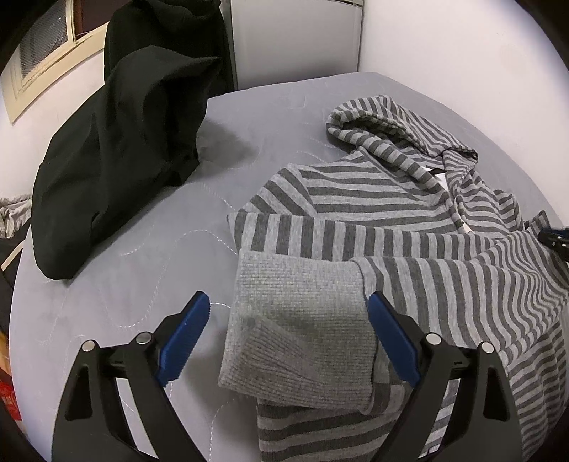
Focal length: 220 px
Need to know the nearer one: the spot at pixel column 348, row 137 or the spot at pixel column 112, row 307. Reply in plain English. The spot at pixel column 112, row 307, by the look of it.
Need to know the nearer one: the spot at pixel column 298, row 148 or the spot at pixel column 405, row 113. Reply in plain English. The spot at pixel column 298, row 148, by the look of it.
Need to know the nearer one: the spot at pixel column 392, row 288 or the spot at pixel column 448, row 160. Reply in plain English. The spot at pixel column 392, row 288, by the look of it.
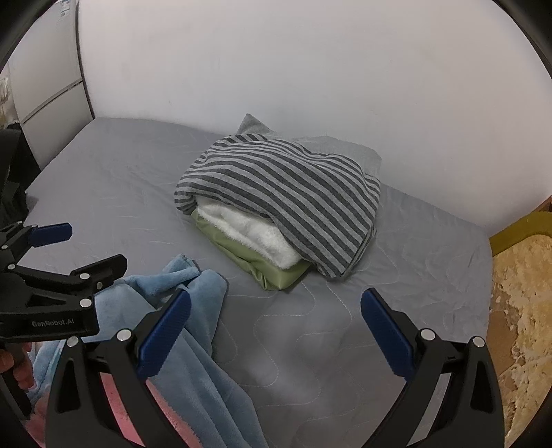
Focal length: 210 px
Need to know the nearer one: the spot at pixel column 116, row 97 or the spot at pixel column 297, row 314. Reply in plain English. The spot at pixel column 297, row 314, by the look of it.
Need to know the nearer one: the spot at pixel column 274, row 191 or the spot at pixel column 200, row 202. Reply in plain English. The spot at pixel column 274, row 191, by the look of it.
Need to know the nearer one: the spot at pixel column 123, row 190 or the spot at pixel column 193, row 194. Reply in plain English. The spot at pixel column 193, row 194, by the look of it.
